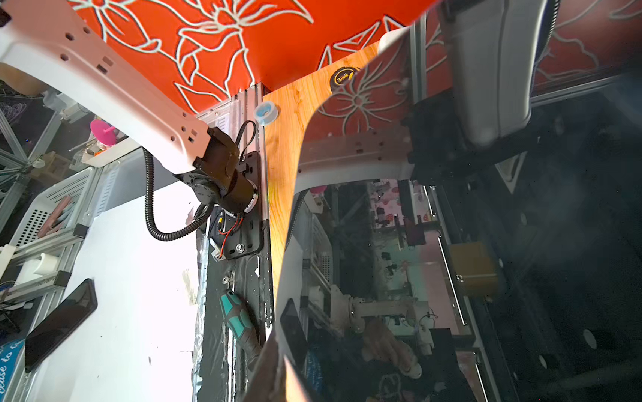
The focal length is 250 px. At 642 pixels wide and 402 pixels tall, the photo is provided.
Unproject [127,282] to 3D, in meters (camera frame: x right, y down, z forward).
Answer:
(-0.379, 0.148, 0.470)

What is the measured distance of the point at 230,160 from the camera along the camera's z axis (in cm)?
35.2

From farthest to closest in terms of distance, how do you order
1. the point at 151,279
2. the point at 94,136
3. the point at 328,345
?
1. the point at 94,136
2. the point at 151,279
3. the point at 328,345

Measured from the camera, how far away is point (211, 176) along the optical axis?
33.0 cm

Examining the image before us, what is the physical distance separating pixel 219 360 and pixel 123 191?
50.7 centimetres

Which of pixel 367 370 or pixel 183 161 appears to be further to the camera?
pixel 183 161

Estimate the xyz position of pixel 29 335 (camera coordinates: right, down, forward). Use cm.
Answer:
(-60.4, 25.8, 48.5)

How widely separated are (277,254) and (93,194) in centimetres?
63.2

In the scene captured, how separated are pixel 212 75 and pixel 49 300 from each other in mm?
603

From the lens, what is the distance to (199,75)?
0.576 m

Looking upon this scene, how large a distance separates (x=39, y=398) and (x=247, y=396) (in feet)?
2.177

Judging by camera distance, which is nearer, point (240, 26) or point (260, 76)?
point (240, 26)

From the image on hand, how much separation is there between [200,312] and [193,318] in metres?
0.015

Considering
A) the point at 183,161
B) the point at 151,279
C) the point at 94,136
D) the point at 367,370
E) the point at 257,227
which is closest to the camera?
the point at 367,370

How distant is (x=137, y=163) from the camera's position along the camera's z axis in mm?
649

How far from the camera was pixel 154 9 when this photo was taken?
455 mm

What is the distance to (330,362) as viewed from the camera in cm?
6.7

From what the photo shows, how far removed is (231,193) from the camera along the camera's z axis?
15.38 inches

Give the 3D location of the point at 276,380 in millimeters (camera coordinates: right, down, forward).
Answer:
(-13, 47, 72)

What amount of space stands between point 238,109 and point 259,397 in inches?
24.34

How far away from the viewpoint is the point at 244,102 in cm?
60.3

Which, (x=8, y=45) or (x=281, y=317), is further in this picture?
(x=8, y=45)

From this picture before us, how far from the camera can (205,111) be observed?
25.55 inches
